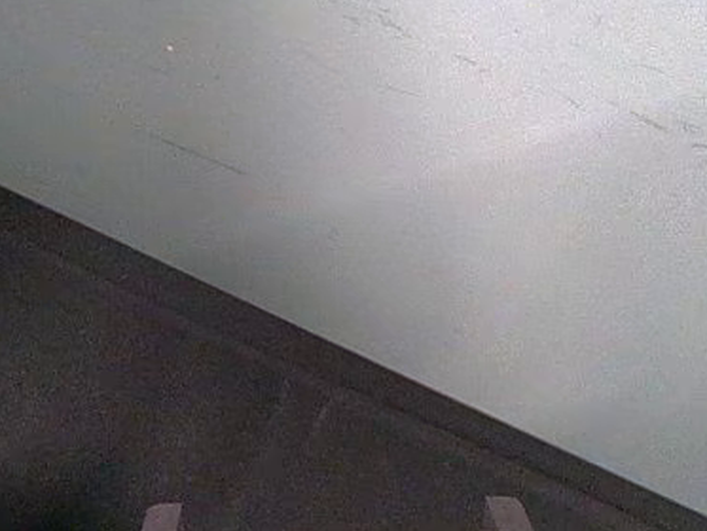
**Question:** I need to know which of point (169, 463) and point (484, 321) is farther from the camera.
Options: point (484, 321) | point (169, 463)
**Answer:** point (484, 321)

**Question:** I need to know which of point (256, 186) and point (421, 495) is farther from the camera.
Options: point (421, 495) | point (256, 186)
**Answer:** point (256, 186)

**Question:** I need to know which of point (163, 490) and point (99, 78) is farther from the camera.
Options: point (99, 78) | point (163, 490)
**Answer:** point (99, 78)

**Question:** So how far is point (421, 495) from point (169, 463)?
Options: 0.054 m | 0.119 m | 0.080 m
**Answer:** 0.119 m

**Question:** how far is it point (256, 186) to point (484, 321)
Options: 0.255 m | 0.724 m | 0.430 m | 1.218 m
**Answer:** 0.255 m

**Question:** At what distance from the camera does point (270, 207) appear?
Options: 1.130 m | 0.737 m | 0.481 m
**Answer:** 0.737 m

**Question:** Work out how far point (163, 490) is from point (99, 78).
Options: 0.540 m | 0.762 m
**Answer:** 0.540 m

